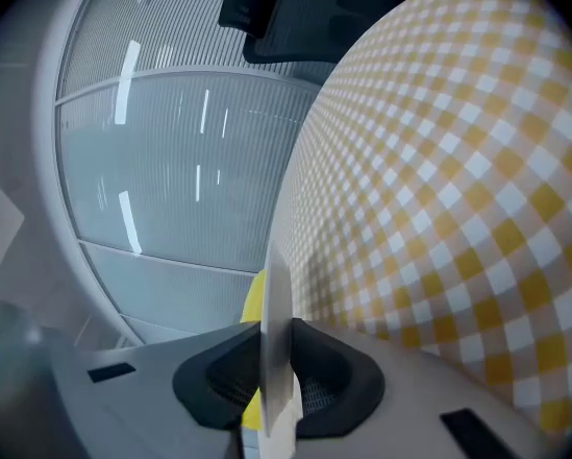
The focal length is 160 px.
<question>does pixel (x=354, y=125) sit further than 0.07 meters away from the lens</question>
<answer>yes</answer>
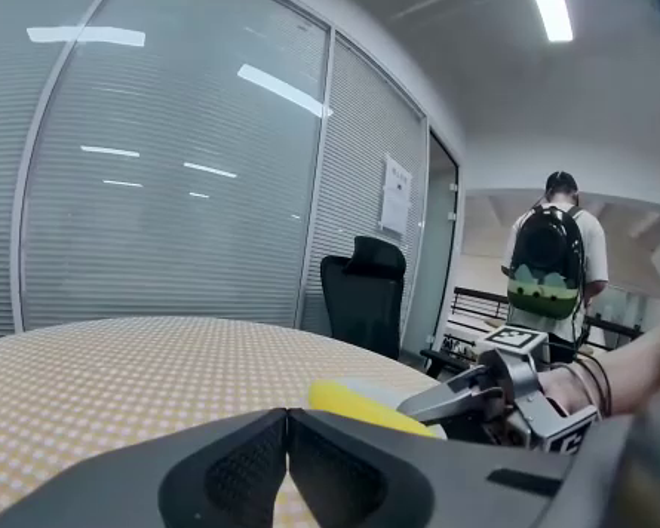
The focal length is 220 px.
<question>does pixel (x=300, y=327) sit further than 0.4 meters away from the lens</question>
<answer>yes</answer>
